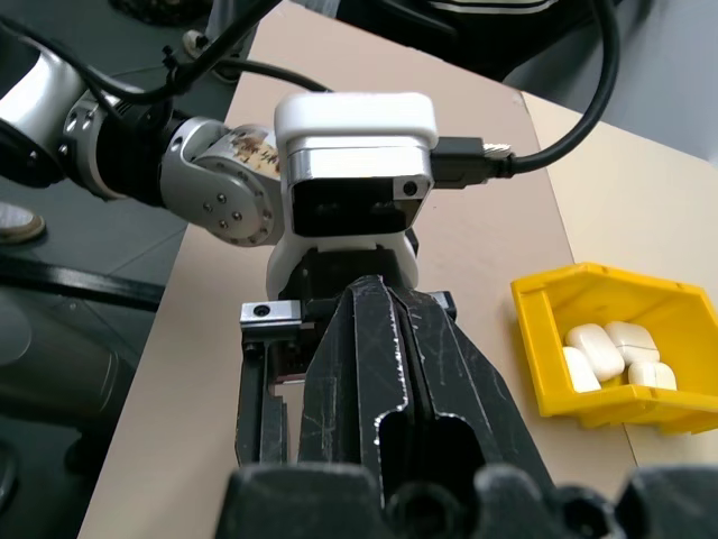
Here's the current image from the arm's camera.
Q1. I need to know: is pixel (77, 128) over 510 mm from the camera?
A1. No.

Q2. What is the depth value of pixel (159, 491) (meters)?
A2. 0.246 m.

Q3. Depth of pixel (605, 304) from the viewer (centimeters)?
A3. 36.9 cm.

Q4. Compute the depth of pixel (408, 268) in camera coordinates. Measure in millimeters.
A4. 177 mm.

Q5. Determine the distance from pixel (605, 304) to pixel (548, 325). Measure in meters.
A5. 0.063 m.

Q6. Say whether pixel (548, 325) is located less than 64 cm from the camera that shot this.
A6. Yes.

